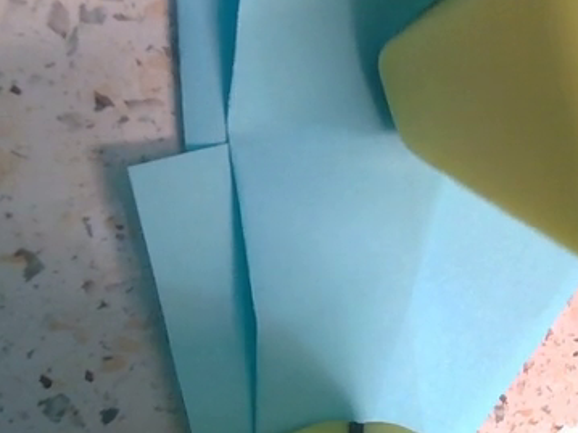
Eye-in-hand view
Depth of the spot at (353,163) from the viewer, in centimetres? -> It's 8.7 centimetres away.
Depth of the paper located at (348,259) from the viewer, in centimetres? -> It's 8.9 centimetres away.
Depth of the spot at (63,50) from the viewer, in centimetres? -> It's 7.3 centimetres away.
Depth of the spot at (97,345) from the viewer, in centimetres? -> It's 7.8 centimetres away.
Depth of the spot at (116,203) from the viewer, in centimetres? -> It's 7.7 centimetres away.
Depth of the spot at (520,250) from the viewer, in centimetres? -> It's 10.2 centimetres away.
